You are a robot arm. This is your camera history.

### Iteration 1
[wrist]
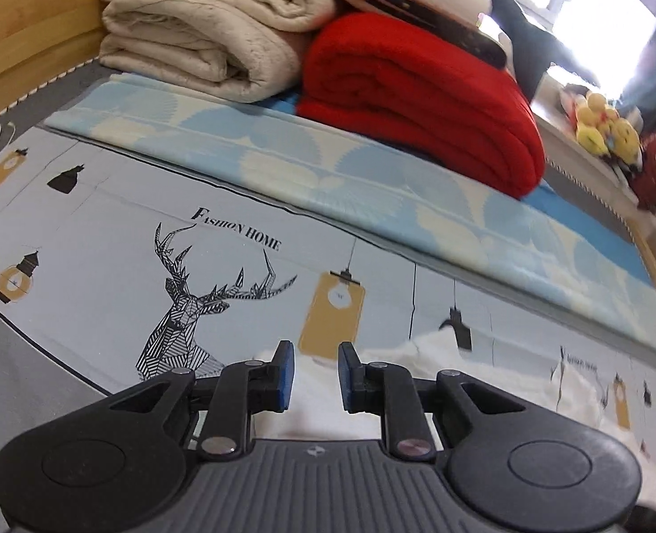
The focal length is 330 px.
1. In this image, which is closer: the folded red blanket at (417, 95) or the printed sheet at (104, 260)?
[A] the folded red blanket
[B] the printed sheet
[B] the printed sheet
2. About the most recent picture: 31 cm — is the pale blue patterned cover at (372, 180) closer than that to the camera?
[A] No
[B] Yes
[A] No

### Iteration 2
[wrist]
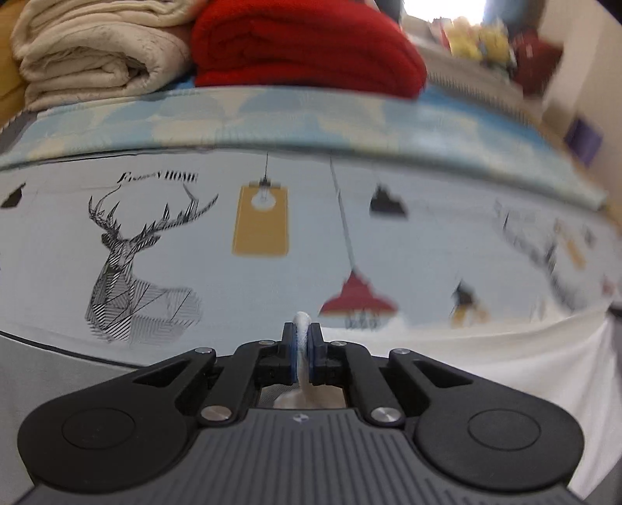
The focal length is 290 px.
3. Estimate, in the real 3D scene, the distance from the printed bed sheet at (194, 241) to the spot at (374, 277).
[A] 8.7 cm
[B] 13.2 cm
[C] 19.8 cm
[C] 19.8 cm
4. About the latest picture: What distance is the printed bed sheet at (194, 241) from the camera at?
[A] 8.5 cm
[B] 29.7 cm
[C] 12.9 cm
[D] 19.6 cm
[B] 29.7 cm

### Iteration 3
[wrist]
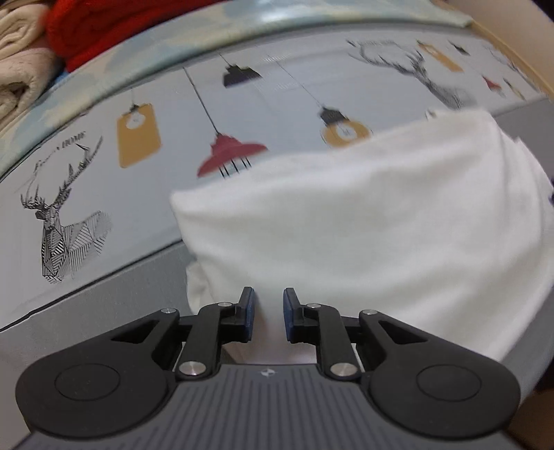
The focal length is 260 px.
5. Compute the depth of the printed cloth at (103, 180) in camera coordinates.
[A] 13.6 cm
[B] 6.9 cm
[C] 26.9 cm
[C] 26.9 cm
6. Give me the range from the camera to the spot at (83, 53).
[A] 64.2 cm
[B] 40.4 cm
[B] 40.4 cm
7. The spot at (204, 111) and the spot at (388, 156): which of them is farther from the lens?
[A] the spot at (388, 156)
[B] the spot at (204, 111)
[B] the spot at (204, 111)
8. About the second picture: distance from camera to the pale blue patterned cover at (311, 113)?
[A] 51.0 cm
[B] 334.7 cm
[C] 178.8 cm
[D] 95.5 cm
[A] 51.0 cm
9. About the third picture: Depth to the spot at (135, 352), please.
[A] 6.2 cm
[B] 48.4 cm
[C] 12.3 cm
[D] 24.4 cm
[A] 6.2 cm
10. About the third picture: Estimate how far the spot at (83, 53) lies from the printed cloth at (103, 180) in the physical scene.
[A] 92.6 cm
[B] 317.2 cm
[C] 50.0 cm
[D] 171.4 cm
[C] 50.0 cm
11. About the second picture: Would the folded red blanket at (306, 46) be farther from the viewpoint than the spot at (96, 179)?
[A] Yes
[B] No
[A] Yes
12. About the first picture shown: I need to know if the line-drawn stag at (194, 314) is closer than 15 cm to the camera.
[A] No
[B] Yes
[A] No
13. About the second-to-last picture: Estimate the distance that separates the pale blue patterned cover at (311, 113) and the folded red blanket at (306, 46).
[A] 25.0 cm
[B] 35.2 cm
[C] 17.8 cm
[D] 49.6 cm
[C] 17.8 cm
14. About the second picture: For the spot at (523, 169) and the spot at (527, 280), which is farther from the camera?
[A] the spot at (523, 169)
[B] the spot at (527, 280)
[A] the spot at (523, 169)
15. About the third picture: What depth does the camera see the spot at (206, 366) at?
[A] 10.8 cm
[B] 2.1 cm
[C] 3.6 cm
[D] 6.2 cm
[D] 6.2 cm
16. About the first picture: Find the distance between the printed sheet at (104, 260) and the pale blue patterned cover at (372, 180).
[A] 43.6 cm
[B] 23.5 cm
[A] 43.6 cm
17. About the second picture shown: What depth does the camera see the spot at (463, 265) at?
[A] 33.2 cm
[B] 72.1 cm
[A] 33.2 cm
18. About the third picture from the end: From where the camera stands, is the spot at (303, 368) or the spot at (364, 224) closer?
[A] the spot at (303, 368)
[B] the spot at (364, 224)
[A] the spot at (303, 368)
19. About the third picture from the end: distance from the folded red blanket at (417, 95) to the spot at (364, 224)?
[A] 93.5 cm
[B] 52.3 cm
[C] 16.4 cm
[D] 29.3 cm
[D] 29.3 cm
